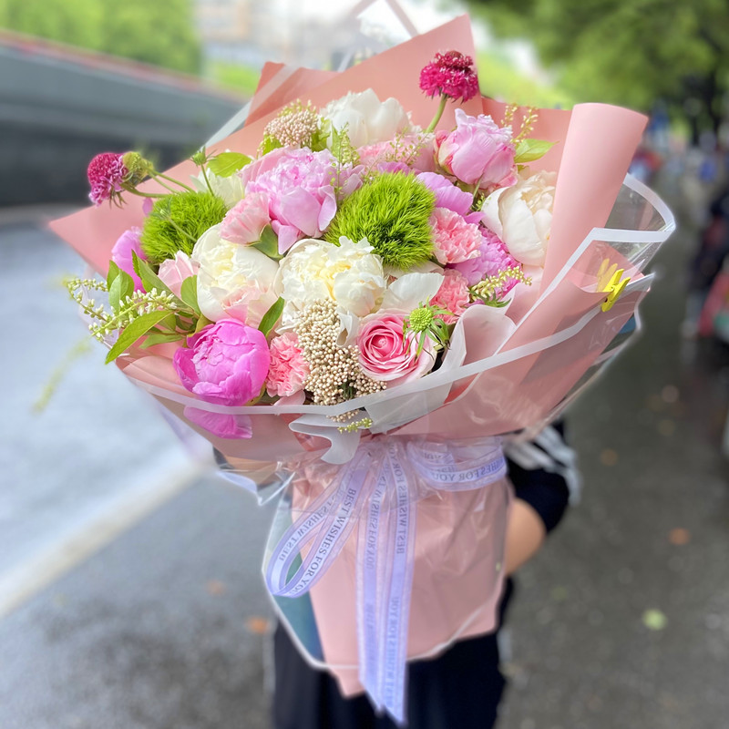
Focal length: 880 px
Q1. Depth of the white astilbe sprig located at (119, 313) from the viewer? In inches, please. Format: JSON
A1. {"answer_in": 28.4}

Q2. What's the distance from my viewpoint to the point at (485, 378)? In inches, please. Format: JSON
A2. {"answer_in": 28.6}

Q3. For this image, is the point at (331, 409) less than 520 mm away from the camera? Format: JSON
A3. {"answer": false}

